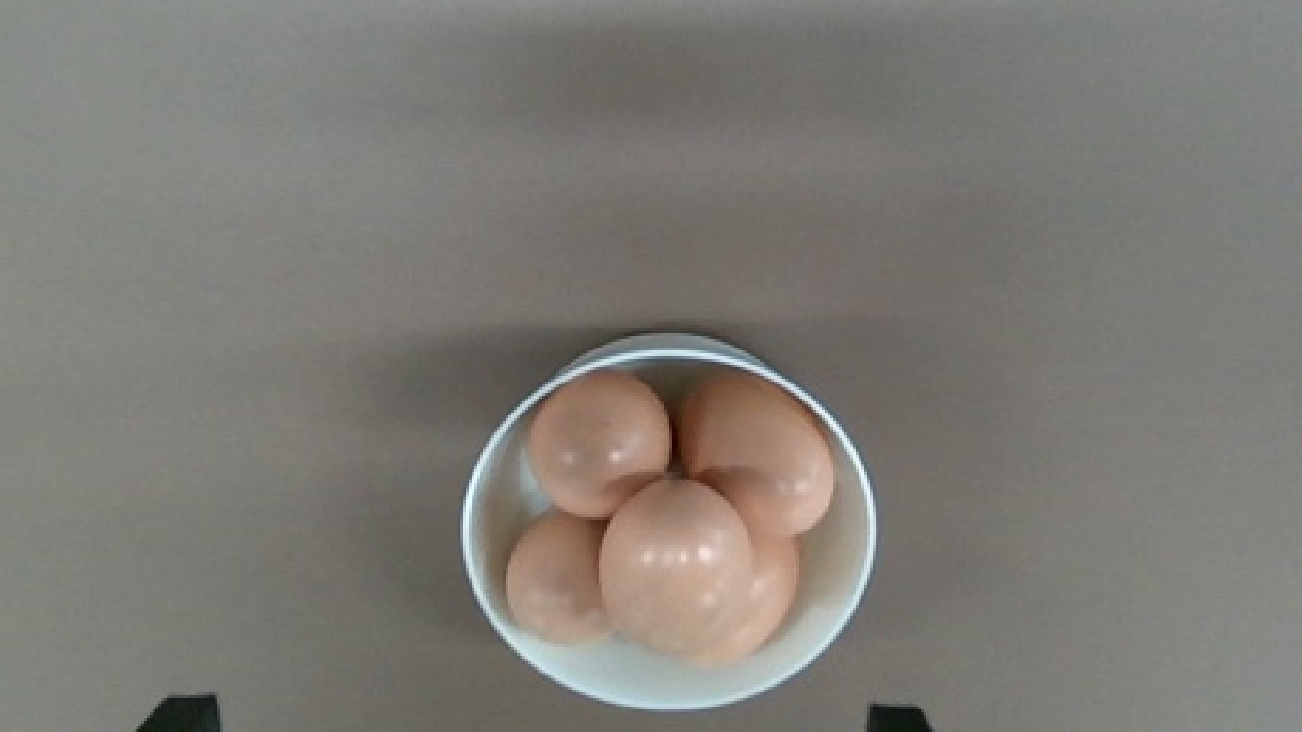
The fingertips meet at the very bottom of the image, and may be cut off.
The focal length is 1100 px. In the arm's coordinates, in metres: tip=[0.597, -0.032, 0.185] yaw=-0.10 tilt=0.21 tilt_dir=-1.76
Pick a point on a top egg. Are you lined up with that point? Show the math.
Top egg: at (679, 555)
Going straight down, the gripper lands at: (591, 364)
Offset right in the image ~ 0.023 m
Offset up in the image ~ -0.040 m
Image right, in the arm's axes = (cos(yaw), sin(yaw)) = (cos(-0.10), sin(-0.10)) = (0.995, -0.100)
Image up, in the arm's axes = (-sin(yaw), cos(yaw)) = (0.100, 0.995)
Move = offset right * image right + offset up * image up = 0.023 * (0.995, -0.100) + (-0.040) * (0.100, 0.995) = (0.019, -0.042) m
Target = tip + move = (0.597, -0.032) + (0.019, -0.042) = (0.616, -0.074) m
Length of the move = sqrt(0.019**2 + (-0.042)**2) = 0.046 m
Lined up (within 0.02 m)? 0.046 >= 0.02, so no
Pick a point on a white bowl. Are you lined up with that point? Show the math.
White bowl: at (509, 597)
Going straight down, the gripper lands at: (591, 364)
Offset right in the image ~ -0.025 m
Offset up in the image ~ -0.069 m
Image right, in the arm's axes = (cos(yaw), sin(yaw)) = (cos(-0.10), sin(-0.10)) = (0.995, -0.100)
Image up, in the arm's axes = (-sin(yaw), cos(yaw)) = (0.100, 0.995)
Move = offset right * image right + offset up * image up = -0.025 * (0.995, -0.100) + (-0.069) * (0.100, 0.995) = (-0.032, -0.066) m
Target = tip + move = (0.597, -0.032) + (-0.032, -0.066) = (0.565, -0.098) m
Length of the move = sqrt((-0.032)**2 + (-0.066)**2) = 0.073 m
Lined up (within 0.02 m)? 0.073 >= 0.02, so no
